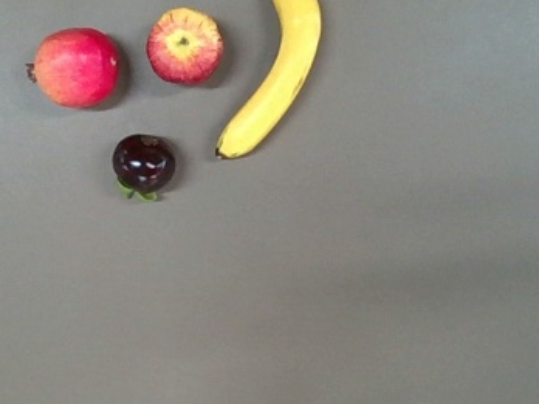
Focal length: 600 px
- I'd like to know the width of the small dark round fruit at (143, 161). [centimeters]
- 6.0 centimeters
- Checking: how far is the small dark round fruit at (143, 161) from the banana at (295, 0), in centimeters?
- Roughly 20.6 centimeters.
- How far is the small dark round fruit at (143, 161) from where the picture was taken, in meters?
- Looks like 0.573 meters.
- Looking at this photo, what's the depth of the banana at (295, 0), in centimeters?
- It's 55.5 centimeters away.
